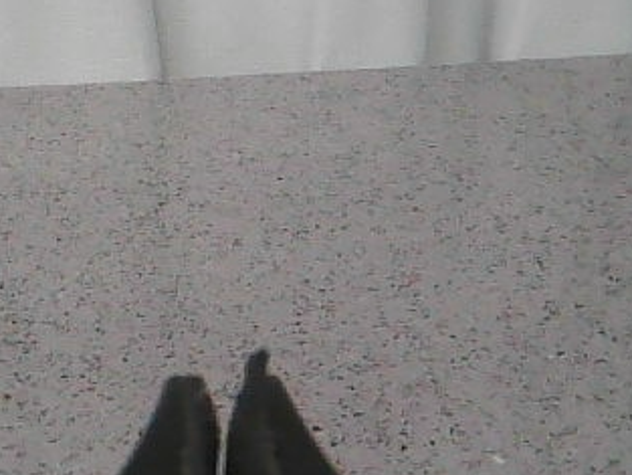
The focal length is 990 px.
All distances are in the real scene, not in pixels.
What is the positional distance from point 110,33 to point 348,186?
170 mm

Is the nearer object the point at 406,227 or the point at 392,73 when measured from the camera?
the point at 406,227

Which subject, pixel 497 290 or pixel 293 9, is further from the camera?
pixel 293 9

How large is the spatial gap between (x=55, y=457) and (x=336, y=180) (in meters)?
0.20

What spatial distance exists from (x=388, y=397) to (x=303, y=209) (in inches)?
4.81

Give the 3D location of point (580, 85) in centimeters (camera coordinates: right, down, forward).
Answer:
(15.0, -8.7, 58.0)

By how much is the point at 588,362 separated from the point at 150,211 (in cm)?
20.4

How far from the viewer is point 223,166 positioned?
0.50 metres

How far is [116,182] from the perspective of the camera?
486 mm

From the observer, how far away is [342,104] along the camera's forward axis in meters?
0.56

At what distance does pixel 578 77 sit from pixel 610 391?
24.9 cm

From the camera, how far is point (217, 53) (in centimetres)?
58.8

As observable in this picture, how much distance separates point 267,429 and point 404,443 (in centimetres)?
27.5

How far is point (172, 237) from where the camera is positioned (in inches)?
17.83

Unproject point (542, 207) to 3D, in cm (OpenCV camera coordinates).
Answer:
(10.6, -1.5, 48.3)

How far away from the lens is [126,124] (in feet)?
1.74

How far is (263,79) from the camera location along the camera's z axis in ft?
1.88

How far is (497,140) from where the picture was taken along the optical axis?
53.0 centimetres

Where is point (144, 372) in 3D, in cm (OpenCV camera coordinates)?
(-6.6, 5.2, 38.6)

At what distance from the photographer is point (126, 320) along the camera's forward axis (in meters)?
0.41

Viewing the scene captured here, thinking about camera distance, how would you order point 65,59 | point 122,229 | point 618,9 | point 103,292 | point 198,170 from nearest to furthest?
1. point 103,292
2. point 122,229
3. point 198,170
4. point 65,59
5. point 618,9

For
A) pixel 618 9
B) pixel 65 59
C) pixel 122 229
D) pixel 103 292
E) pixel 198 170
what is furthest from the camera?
pixel 618 9

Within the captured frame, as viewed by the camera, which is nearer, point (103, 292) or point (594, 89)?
point (103, 292)
